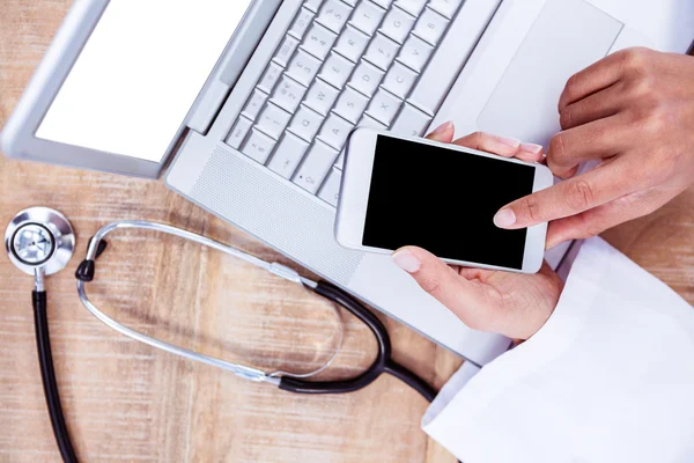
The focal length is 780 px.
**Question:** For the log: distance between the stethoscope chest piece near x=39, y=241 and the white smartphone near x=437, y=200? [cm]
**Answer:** 27.8 cm

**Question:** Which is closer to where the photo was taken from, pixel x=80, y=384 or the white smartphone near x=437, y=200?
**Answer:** the white smartphone near x=437, y=200

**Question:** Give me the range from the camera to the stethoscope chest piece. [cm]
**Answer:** 53.6 cm

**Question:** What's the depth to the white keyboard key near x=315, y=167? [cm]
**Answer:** 48.9 cm

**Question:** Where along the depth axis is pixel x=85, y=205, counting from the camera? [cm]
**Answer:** 54.6 cm

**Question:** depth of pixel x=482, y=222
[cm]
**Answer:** 46.3 cm

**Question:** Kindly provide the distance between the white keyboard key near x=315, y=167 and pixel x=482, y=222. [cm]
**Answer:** 11.0 cm

